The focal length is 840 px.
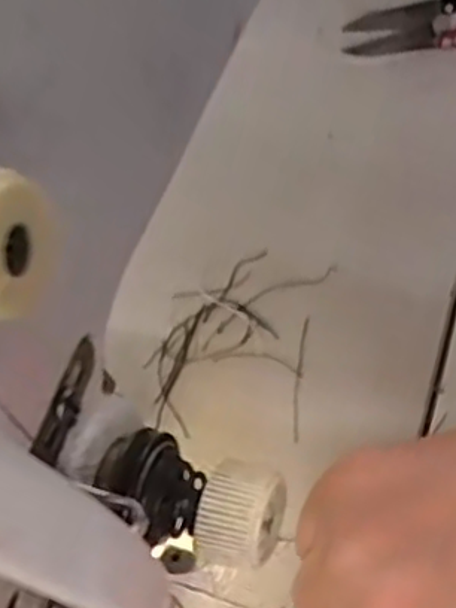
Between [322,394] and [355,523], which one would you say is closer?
[355,523]

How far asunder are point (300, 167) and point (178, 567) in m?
0.16

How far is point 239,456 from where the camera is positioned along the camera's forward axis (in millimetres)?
295

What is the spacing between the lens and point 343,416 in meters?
0.29

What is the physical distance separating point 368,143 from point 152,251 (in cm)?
9.6

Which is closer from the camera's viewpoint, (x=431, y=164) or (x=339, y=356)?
(x=339, y=356)

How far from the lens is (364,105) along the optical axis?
35.2 centimetres

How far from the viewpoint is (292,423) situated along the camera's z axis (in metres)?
0.29

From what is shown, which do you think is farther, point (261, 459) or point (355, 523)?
point (261, 459)

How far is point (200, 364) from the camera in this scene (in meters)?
0.31

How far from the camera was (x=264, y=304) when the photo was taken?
320 millimetres

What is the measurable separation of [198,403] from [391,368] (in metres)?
0.07

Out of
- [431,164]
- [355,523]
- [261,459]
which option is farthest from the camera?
[431,164]

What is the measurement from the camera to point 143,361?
319 mm

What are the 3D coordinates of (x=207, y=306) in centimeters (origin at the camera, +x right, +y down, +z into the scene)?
(-0.7, 0.2, 32.4)

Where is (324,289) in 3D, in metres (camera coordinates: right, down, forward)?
(0.036, -0.005, 0.320)

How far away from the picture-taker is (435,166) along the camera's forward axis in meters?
0.34

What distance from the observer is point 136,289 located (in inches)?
13.27

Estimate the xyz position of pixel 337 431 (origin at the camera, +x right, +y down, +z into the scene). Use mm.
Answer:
(38, 44, 289)

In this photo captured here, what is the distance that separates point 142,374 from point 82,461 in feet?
0.53

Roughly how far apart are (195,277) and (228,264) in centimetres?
1.3

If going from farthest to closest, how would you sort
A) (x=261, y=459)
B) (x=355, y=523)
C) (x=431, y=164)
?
(x=431, y=164) > (x=261, y=459) > (x=355, y=523)

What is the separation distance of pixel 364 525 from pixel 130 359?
14.5 cm
